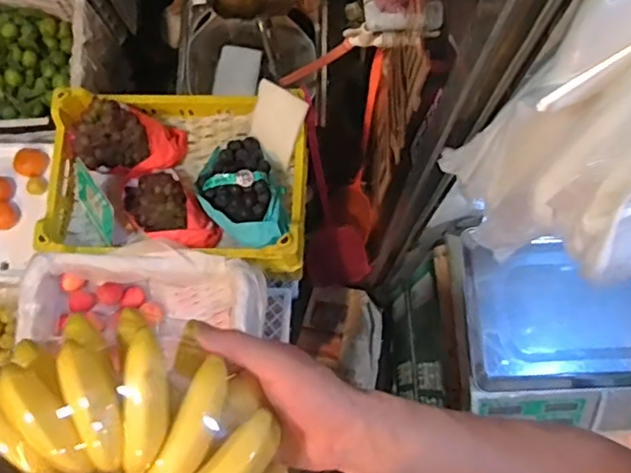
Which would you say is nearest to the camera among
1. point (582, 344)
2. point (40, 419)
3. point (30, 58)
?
point (40, 419)

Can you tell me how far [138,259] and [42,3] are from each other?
754 mm

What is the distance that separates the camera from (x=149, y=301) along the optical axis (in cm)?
113.3

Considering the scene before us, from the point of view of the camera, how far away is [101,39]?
54.35 inches

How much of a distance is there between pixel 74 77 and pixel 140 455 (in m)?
1.117

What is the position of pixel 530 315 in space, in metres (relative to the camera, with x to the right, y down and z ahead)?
(0.311, 0.114, 0.870)

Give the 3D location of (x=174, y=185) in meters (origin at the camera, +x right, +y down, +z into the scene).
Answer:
(-0.250, -0.090, 1.063)

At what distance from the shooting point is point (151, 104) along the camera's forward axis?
3.724 ft

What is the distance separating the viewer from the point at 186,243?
1.044 meters

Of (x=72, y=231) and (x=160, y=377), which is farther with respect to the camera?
(x=72, y=231)

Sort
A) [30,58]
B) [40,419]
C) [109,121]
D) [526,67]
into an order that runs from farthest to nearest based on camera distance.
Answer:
[30,58]
[109,121]
[526,67]
[40,419]

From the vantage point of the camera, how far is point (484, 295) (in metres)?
0.870

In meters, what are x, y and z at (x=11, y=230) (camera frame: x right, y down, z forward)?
(-0.626, -0.013, 1.231)

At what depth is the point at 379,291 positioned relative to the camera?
59.28 inches

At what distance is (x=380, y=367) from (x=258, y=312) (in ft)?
1.952

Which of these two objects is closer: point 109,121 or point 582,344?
point 582,344

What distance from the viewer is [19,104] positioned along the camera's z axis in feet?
4.430

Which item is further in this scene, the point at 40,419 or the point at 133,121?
the point at 133,121

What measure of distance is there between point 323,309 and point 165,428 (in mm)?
1179

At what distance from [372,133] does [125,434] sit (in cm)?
110.6

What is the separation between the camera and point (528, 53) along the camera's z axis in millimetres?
462

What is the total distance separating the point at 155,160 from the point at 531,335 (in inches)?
27.55

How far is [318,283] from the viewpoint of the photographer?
5.041 feet
